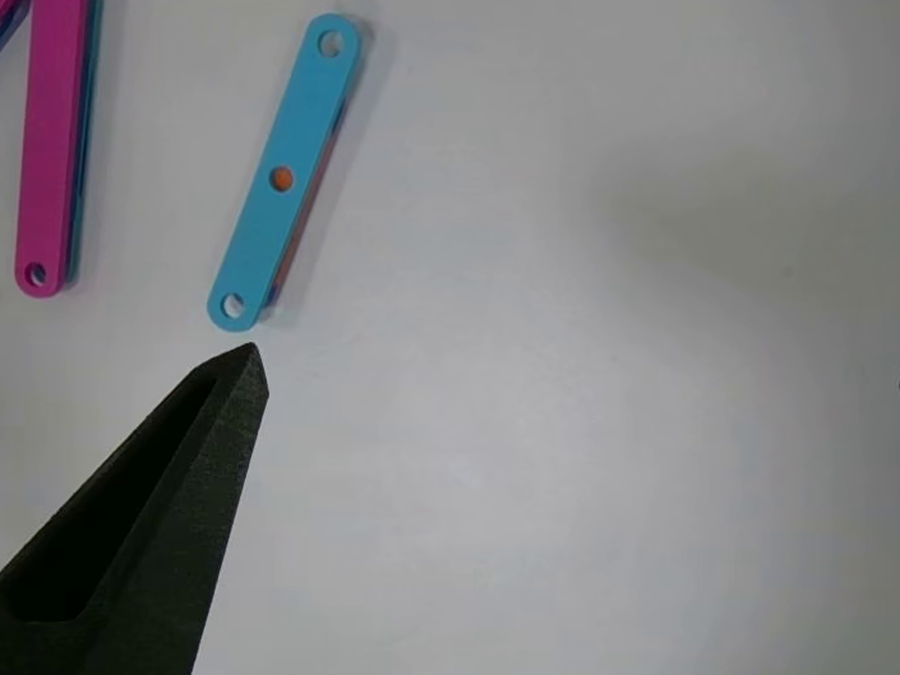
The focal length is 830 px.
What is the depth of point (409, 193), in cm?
30.7
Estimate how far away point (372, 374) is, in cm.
32.0
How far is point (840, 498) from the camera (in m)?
0.30
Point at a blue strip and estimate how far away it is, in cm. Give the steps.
Location: (324, 73)
Endpoints: (227, 329), (344, 18)
Size in the image = sqrt((344 - 227)^2 + (329 - 18)^2) = 332 px
Actual size: about 11.8 cm
Distance from the camera = focal length * actual size / size in the image = 830 * 11.8 / 332 = 29.5 cm
